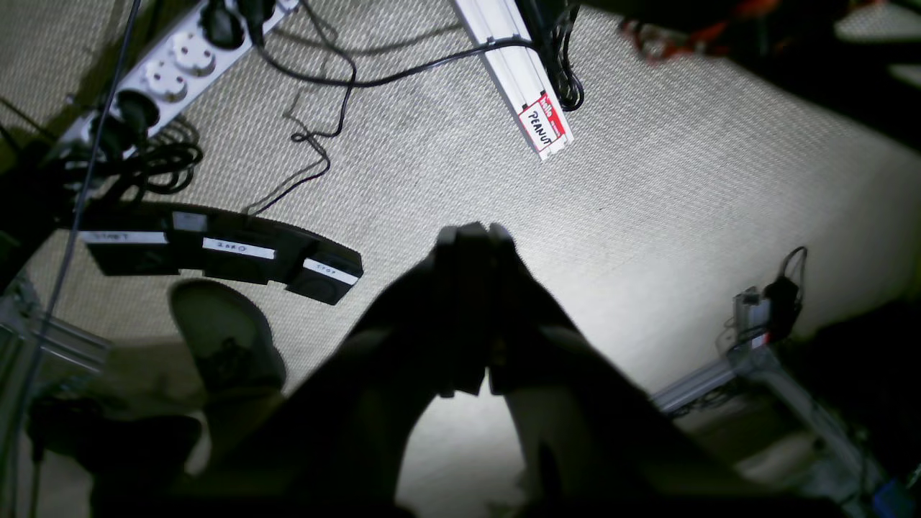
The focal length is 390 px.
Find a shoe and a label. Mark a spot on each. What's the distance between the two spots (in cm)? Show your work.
Shoe: at (221, 322), depth ~ 73.6 cm
Label: at (219, 245), depth ~ 64.4 cm
Difference across the image ~ 15.1 cm
Depth difference = 73.6 - 64.4 = 9.2 cm
Distance = sqrt(difference across the image**2 + depth difference**2) = sqrt(15.1**2 + 9.2**2) = 17.7 cm
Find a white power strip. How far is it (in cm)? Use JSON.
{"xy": [519, 70], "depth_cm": 57.6}
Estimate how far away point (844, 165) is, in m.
0.907
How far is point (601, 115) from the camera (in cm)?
69.1
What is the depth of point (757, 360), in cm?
130.3
